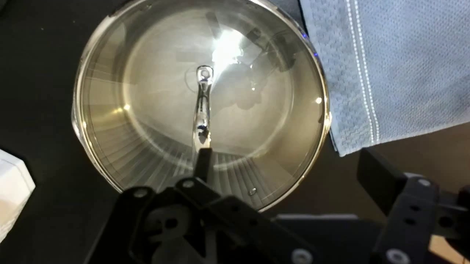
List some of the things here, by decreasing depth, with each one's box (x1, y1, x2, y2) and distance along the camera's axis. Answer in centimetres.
1. blue cloth towel: [301, 0, 470, 156]; 37.3 cm
2. stainless steel pot: [72, 0, 330, 210]; 36.9 cm

